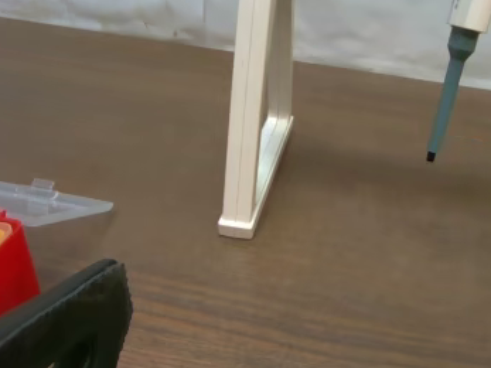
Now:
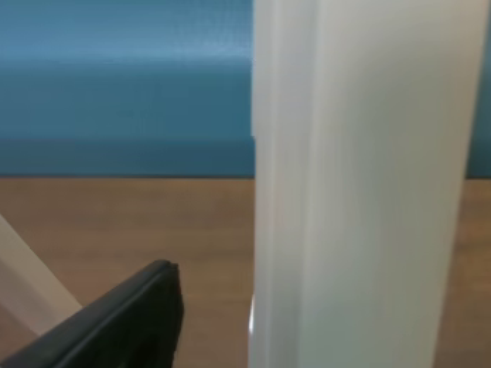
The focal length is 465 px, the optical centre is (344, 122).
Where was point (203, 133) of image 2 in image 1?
out of view
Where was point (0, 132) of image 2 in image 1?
out of view
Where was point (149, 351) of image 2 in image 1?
on the gripper
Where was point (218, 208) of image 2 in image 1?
[342, 85]
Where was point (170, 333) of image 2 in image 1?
on the gripper
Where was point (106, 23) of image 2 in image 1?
out of view
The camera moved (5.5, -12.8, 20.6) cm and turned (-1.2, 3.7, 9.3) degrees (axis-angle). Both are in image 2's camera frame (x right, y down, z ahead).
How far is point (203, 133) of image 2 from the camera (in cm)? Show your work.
In image 1: out of view, so can't triangulate
Depth by eye ~ 7.9 cm
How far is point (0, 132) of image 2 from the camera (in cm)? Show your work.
In image 1: out of view, so can't triangulate
Depth by eye ~ 7.7 cm
